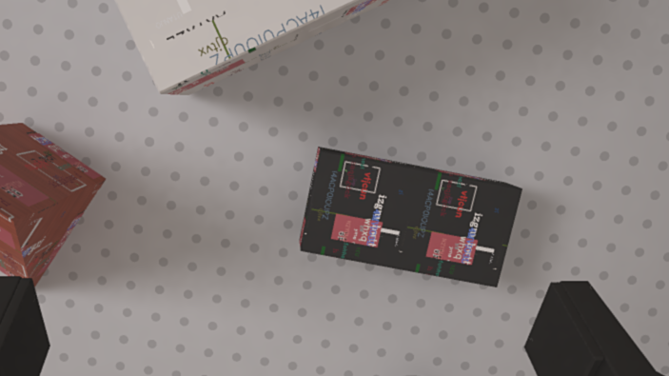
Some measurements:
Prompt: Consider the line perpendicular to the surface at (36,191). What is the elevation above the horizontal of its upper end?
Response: 0°

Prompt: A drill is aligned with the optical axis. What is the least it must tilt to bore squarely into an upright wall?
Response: 80°

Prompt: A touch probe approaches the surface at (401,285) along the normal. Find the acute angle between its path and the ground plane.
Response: 90°

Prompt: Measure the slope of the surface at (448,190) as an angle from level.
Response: 0°

